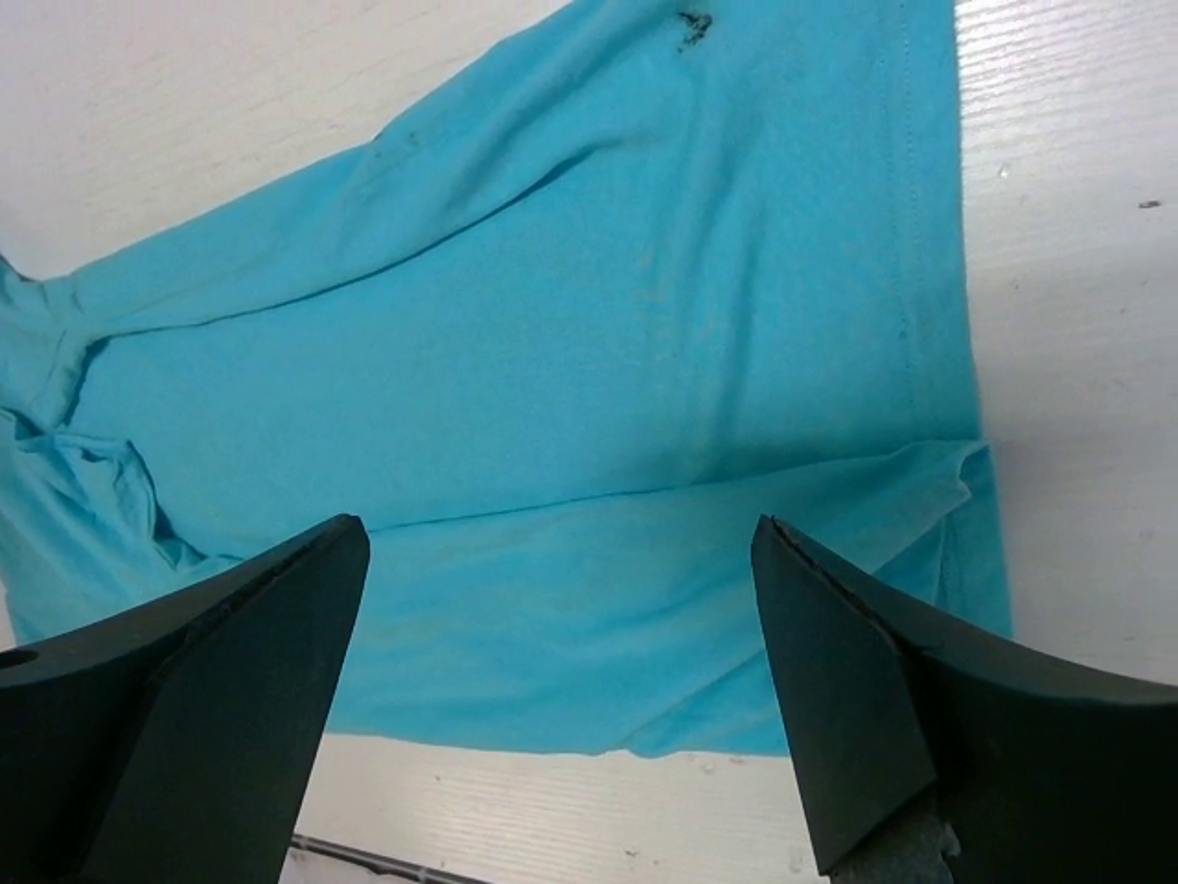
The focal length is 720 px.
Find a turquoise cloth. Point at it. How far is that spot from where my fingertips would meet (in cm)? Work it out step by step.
Where the fingertips would meet: at (558, 533), depth ≈ 14.9 cm
Turquoise cloth: at (628, 302), depth ≈ 24.9 cm
Forward = object depth - fingertip depth = 24.9 - 14.9 = 10.0 cm
Right of the fingertips ≈ 2.0 cm
Down from the fingertips ≈ -6.8 cm
Distance = sqrt(forward^2 + right^2 + down^2) = sqrt(10.0^2 + 2.0^2 + (-6.8)^2) = 12.3 cm
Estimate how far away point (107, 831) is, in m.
0.071
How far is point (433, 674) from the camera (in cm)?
35.1
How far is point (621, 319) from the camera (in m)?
0.253
